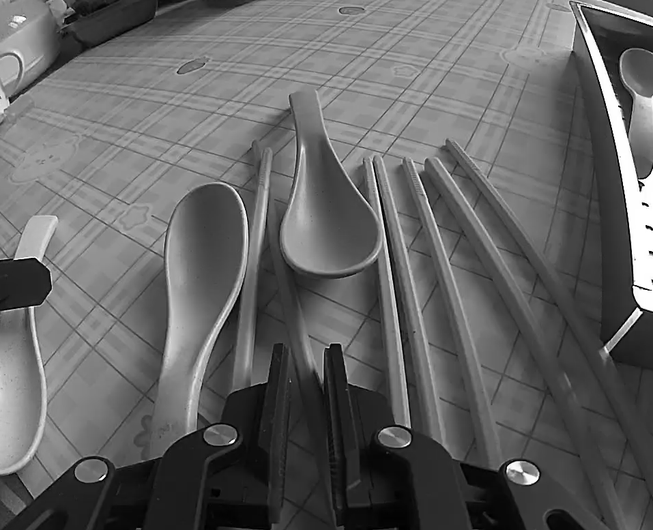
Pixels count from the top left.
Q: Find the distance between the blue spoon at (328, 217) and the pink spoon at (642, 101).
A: Around 20.2cm.
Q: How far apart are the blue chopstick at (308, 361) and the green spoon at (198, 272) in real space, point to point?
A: Roughly 5.2cm in a straight line.
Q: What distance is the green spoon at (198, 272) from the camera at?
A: 14.9cm, roughly.
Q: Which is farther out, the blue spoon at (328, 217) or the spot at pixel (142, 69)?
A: Looks like the spot at pixel (142, 69).
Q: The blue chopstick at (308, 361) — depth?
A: The camera is 13.5cm from the blue chopstick at (308, 361).
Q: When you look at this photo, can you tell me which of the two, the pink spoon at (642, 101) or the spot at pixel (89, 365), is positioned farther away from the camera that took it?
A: I'd go with the pink spoon at (642, 101).
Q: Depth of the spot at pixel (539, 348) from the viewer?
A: The spot at pixel (539, 348) sits about 12.6cm away.
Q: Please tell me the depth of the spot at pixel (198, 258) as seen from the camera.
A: 15.2cm or so.
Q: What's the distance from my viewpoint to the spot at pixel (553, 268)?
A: About 14.4cm.
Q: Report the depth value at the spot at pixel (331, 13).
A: I'd estimate 34.3cm.
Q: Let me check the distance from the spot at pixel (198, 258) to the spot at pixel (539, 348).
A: That's roughly 12.6cm.
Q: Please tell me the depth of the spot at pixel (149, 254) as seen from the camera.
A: It's roughly 17.8cm from the lens.
